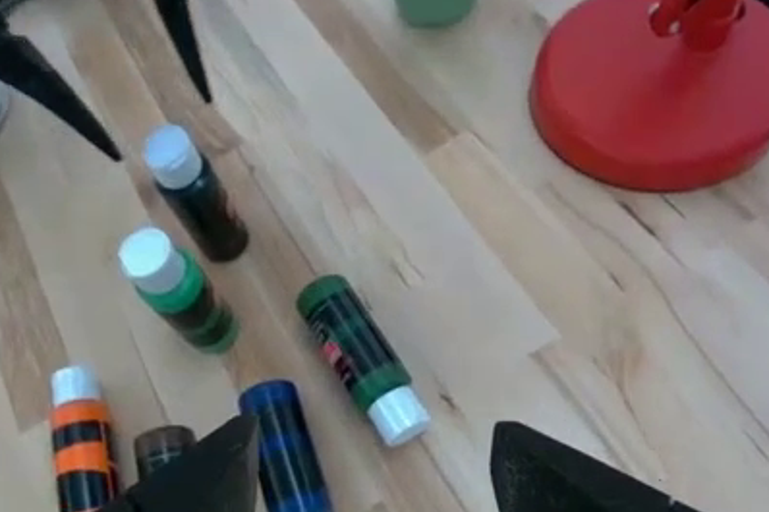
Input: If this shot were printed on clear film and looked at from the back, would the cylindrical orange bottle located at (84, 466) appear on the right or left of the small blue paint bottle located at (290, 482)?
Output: right
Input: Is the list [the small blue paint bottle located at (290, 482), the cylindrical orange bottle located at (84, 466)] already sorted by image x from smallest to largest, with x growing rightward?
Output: no
